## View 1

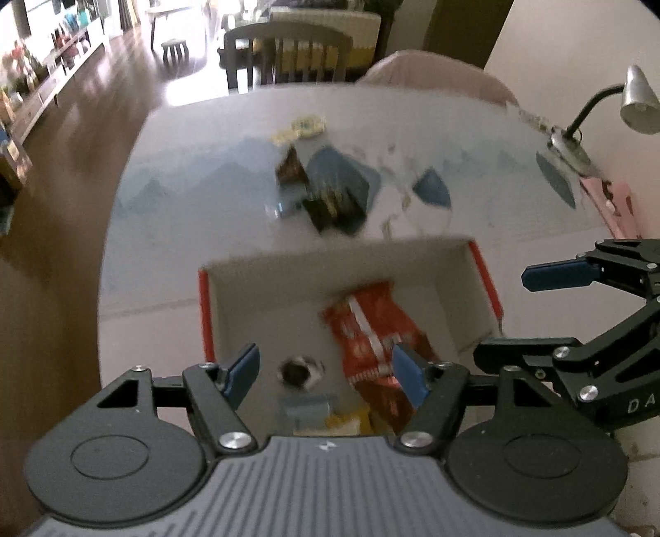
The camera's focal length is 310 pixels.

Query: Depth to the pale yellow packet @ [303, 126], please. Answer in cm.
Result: approx. 51.1cm
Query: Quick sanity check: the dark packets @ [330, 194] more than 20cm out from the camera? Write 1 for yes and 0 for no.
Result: 1
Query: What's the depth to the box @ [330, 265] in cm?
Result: approx. 30.2cm
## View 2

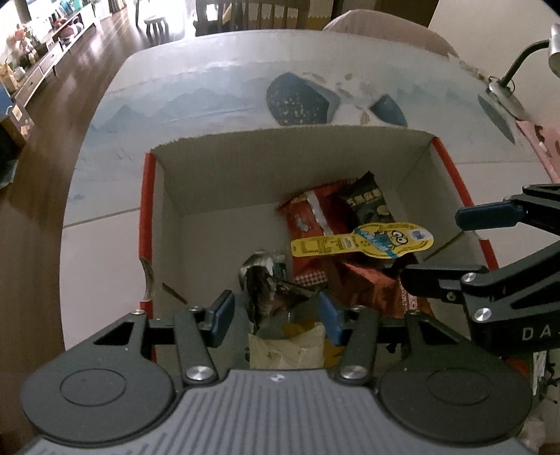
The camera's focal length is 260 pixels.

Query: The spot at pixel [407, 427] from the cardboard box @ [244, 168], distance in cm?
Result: approx. 22.6cm
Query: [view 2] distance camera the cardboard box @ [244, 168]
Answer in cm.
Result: approx. 23.3cm
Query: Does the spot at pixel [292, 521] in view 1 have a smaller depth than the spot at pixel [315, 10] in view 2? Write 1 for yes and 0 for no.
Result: 1
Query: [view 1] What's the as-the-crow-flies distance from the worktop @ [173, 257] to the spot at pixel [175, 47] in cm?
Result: approx. 287.6cm
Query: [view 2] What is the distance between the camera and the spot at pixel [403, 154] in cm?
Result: approx. 24.9cm
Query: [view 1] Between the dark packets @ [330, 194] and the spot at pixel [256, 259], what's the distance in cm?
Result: approx. 18.6cm
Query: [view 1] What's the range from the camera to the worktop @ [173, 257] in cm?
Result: approx. 37.5cm
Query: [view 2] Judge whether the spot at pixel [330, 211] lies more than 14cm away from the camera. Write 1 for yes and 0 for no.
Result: 1
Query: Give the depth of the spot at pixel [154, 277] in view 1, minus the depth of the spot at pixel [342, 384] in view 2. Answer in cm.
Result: 30.1cm
